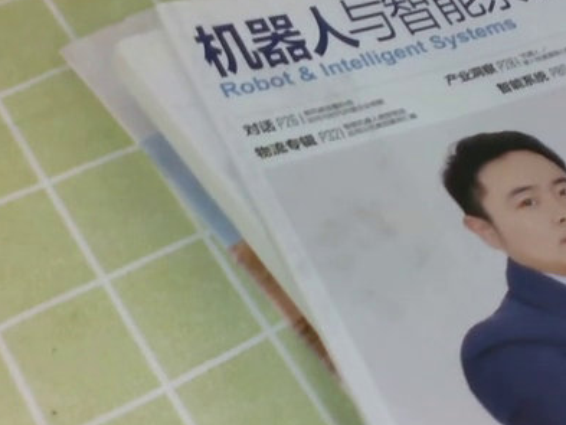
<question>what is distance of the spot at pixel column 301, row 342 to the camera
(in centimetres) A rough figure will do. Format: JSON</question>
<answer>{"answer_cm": 30}</answer>
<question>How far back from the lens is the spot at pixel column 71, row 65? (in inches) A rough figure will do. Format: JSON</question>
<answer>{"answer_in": 14}</answer>
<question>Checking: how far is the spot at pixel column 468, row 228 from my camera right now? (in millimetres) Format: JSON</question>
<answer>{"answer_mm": 307}</answer>
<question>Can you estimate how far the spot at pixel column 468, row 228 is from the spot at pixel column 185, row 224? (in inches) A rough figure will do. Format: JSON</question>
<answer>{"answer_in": 4}</answer>
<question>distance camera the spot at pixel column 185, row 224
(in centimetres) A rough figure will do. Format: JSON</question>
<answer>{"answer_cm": 32}</answer>
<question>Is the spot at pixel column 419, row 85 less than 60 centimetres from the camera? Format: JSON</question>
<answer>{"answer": true}</answer>
